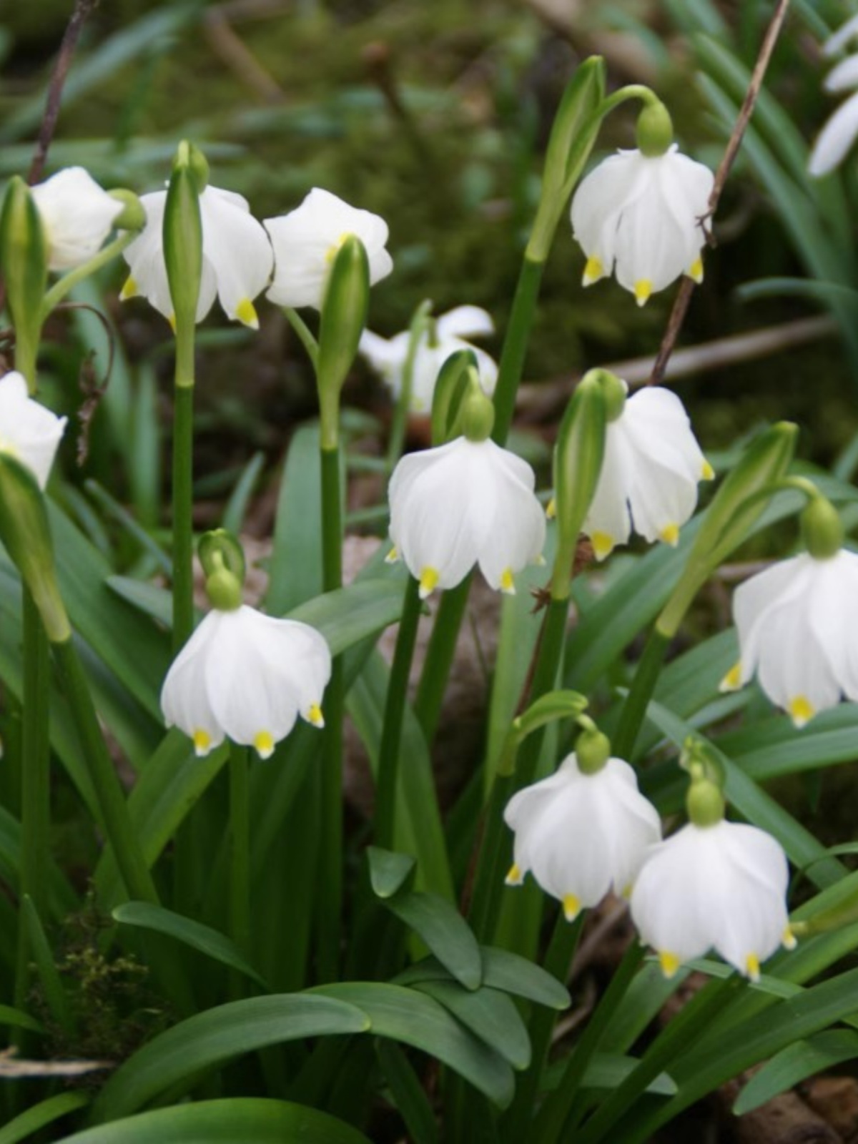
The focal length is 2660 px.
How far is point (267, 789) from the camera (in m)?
0.470
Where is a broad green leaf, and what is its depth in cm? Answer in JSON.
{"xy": [221, 1044], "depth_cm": 41.1}
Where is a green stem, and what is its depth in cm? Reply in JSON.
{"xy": [331, 724], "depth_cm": 45.7}
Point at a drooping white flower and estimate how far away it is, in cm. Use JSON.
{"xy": [646, 474], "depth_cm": 39.2}
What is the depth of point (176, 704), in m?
0.388
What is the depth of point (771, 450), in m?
0.376
